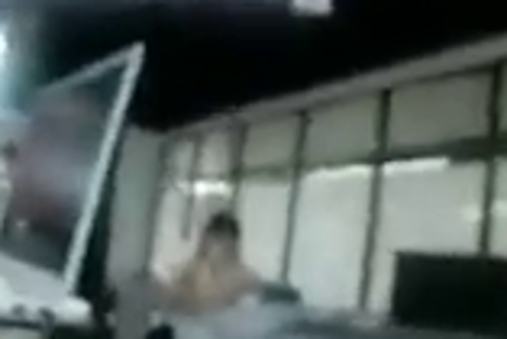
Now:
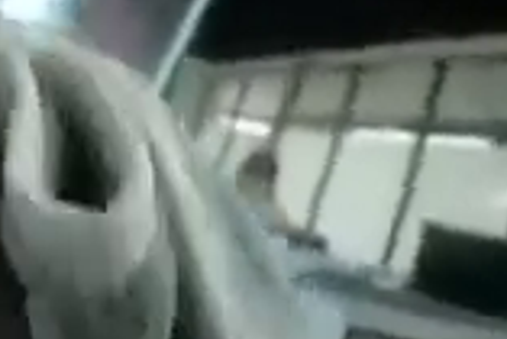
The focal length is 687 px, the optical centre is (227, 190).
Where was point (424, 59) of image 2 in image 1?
[366, 91]
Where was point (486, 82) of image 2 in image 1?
[431, 102]
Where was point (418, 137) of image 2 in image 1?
[374, 168]
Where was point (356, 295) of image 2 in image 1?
out of view
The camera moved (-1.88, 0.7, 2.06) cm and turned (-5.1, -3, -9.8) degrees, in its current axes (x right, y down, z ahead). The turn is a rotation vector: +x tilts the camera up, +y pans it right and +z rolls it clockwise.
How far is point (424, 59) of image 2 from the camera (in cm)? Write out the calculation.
Match in image 1: (366, 91)
Lens distortion: too large to triangulate
Depth by eye ≈ 475.2 cm
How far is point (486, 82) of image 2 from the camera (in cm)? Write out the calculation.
Match in image 1: (431, 102)
Lens distortion: too large to triangulate
Depth by eye ≈ 429.2 cm
